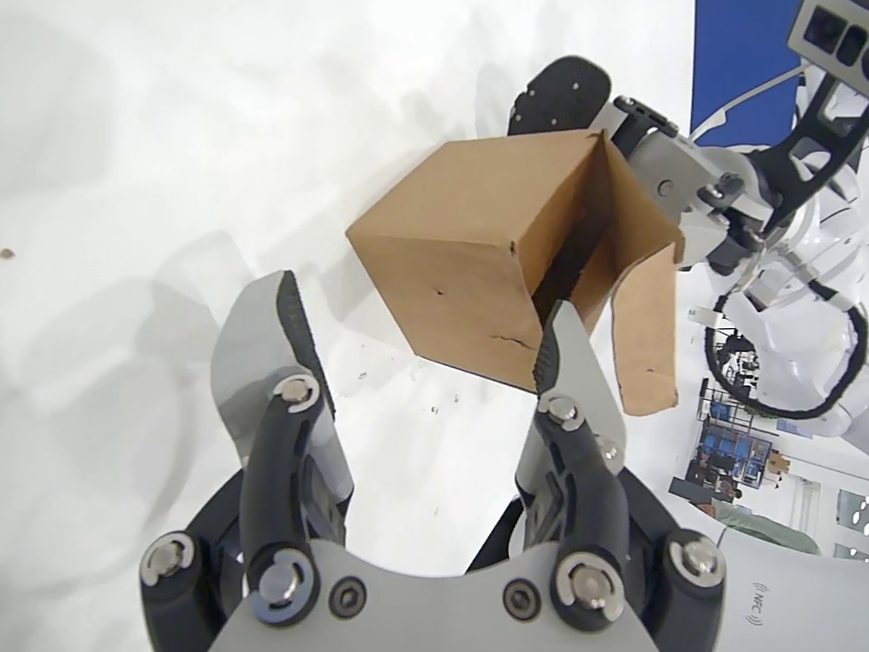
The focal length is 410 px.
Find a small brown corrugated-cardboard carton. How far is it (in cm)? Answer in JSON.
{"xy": [487, 235], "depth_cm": 13.4}
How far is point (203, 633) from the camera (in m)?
0.061
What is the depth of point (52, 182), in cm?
9.9
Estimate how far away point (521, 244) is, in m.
0.129
